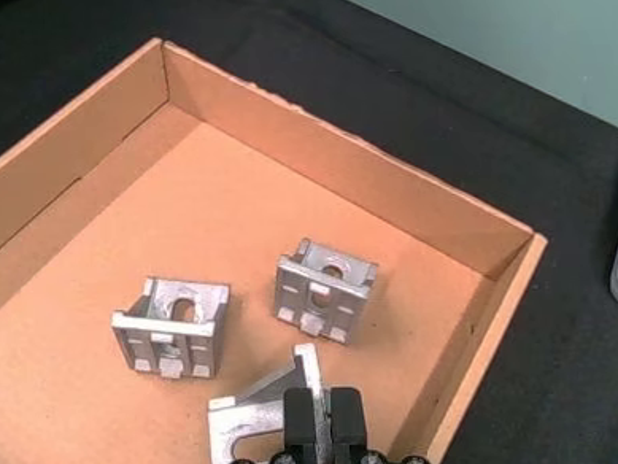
Measured in 3D, the distance from the box at (5, 220) to the point at (561, 16) is 0.55 m.
Measured in 3D, the distance from the point at (159, 154) to the point at (334, 3) is 0.16 m.
Measured point to point, the point at (126, 418) and the point at (510, 170) are 0.22 m apart.
As far as I can tell, the box at (5, 220) is 0.26 m from the camera.
The camera's distance to the point at (126, 418) comes out to 0.23 m.
Of the point at (510, 170) and the point at (57, 404), the shallower in depth is the point at (57, 404).
Straight-line distance, the point at (59, 194) to the point at (57, 404): 0.10 m.
